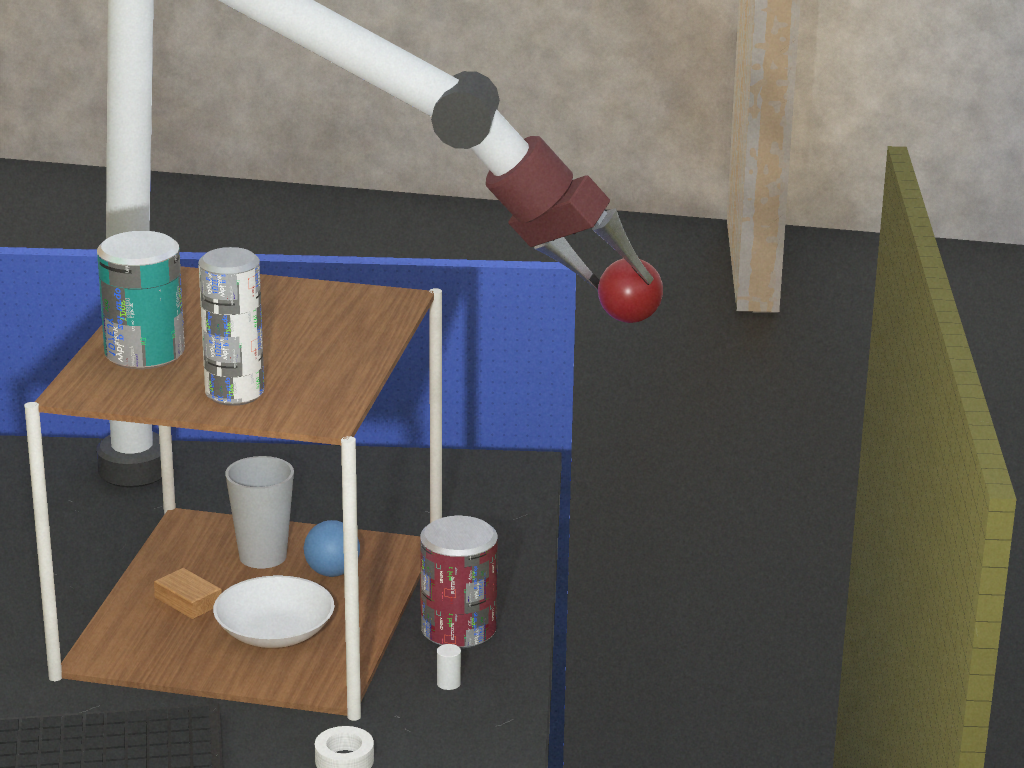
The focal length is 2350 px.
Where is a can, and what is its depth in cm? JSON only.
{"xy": [231, 325], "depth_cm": 205.7}
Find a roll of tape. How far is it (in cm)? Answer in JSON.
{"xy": [344, 742], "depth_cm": 211.7}
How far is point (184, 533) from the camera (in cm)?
245.3
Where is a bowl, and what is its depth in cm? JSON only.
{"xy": [273, 610], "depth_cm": 231.1}
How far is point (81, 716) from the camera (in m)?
2.134
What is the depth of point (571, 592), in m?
3.649
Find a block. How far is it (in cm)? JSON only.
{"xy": [186, 592], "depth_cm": 230.9}
